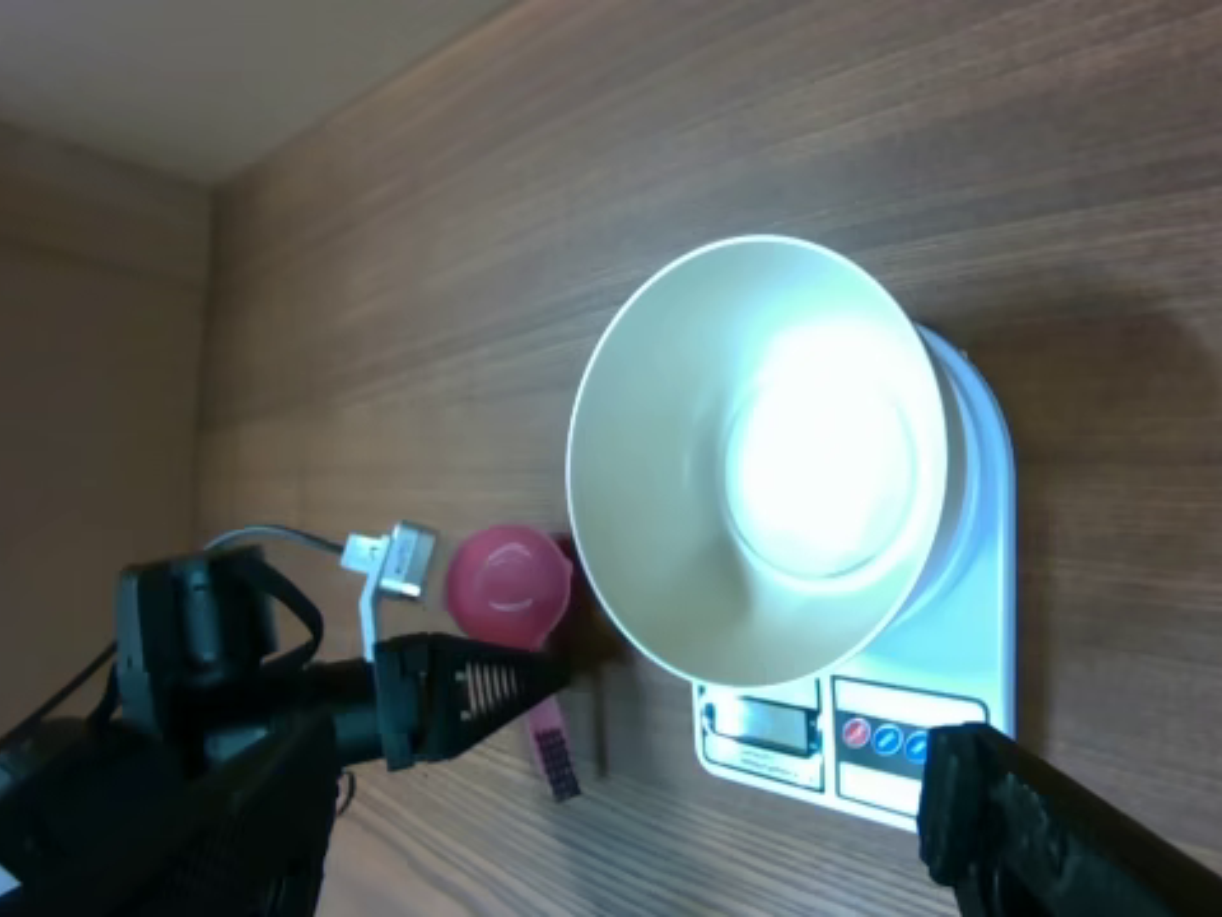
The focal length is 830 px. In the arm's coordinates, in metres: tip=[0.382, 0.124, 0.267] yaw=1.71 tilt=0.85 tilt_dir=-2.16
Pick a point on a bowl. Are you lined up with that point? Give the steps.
Bowl: at (678, 485)
Going straight down, the gripper lands at: (1125, 608)
Error right in the image ≈ -0.172 m
Error up in the image ≈ 0.049 m
Image right, in the arm's axes = (cos(yaw), sin(yaw)) = (cos(1.71), sin(1.71)) = (-0.139, 0.990)
Image up, in the arm's axes = (-sin(yaw), cos(yaw)) = (-0.990, -0.139)
Move = error right * image right + error up * image up = -0.172 * (-0.139, 0.990) + 0.049 * (-0.990, -0.139) = (-0.025, -0.177) m
Goal = tip + move = (0.382, 0.124) + (-0.025, -0.177) = (0.357, -0.053) m
Length of the move = sqrt((-0.025)^2 + (-0.177)^2) = 0.179 m
Lined up (within 0.02 m)? 0.179 >= 0.02, so no
